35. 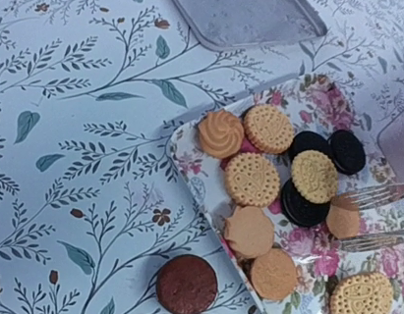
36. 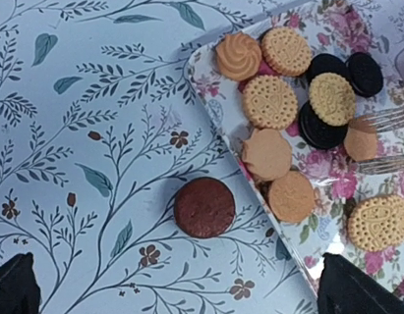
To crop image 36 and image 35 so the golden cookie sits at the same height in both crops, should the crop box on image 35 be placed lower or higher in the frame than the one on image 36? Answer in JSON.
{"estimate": "lower"}

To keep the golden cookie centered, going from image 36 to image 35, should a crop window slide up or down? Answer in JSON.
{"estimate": "down"}

